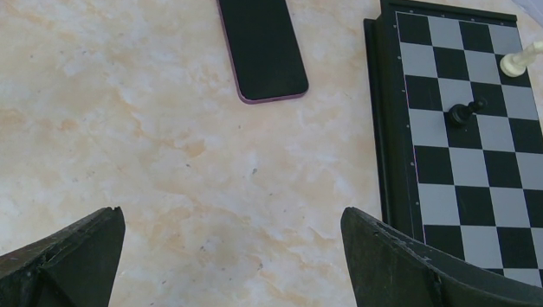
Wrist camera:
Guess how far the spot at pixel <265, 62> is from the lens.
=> 372 millimetres
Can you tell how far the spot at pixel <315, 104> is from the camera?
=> 380 millimetres
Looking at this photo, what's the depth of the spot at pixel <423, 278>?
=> 85 millimetres
